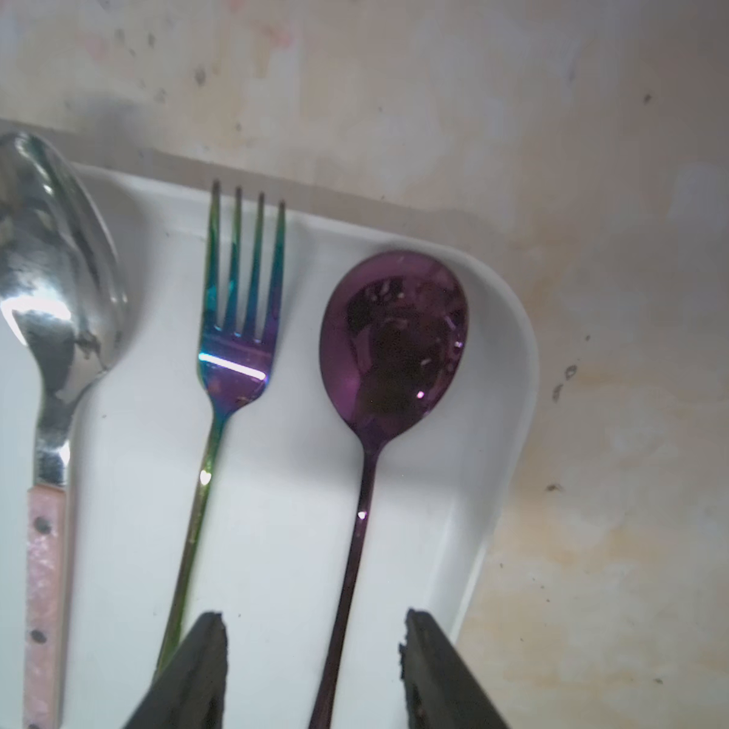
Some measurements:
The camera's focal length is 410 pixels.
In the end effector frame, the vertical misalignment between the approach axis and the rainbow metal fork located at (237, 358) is 38 millimetres up.
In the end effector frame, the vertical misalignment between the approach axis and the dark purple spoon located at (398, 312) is 53 millimetres up.
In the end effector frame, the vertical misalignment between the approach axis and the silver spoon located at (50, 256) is 66 millimetres up.
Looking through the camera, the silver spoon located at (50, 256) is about 106 millimetres away.
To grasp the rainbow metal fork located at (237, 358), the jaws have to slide left.
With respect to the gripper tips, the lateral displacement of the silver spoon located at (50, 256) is 72 millimetres left.
